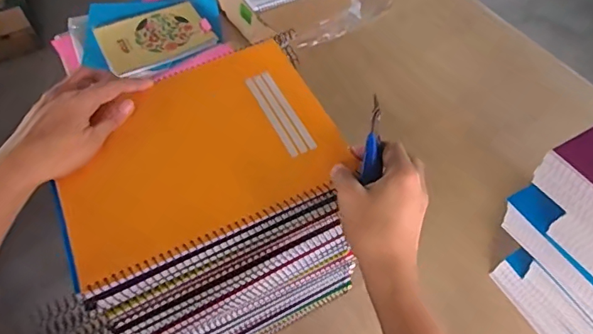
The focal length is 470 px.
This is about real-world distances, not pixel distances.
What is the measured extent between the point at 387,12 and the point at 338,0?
0.366 feet

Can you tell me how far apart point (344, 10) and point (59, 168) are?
2.454 ft

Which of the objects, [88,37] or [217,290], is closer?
[217,290]

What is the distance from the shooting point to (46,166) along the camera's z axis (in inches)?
15.82

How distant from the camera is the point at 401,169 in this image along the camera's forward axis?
14.41 inches

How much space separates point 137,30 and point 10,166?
721mm

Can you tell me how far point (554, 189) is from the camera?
47.2cm

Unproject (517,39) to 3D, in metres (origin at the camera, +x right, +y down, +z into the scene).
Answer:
(0.443, -0.255, 0.951)

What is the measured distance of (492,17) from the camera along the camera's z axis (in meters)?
0.991

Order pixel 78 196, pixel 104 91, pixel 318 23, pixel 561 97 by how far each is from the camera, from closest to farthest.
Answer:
pixel 78 196 → pixel 104 91 → pixel 561 97 → pixel 318 23

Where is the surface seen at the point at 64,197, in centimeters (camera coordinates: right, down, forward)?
(-20.0, 2.6, 40.8)

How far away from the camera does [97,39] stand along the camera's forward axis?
1.002 m

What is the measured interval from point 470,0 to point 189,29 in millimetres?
613

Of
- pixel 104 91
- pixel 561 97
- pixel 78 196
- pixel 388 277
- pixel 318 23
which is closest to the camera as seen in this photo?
pixel 388 277

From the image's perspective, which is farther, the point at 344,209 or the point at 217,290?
the point at 217,290

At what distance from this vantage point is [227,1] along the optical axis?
105.7 cm

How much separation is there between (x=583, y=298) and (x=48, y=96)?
1.923ft

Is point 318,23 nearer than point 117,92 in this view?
No

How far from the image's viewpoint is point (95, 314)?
37.3 cm

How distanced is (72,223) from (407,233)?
270 millimetres

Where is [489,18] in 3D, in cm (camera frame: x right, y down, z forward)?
(40.4, -31.2, 99.4)

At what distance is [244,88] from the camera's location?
19.07 inches

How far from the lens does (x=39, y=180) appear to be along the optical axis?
40.3 cm
